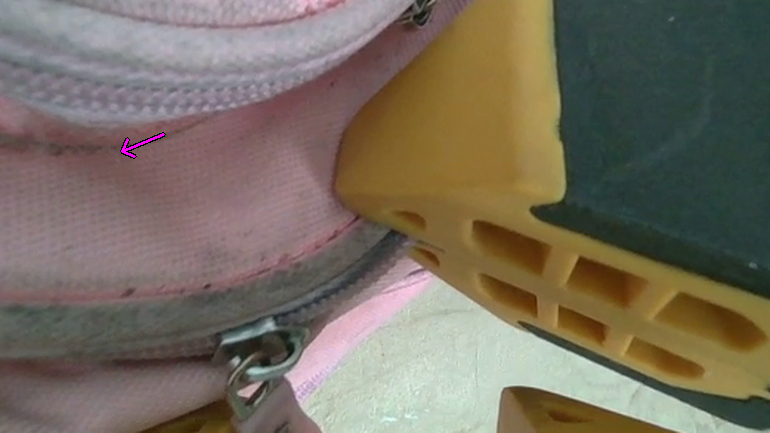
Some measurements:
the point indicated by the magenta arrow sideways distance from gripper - 3.2 cm left
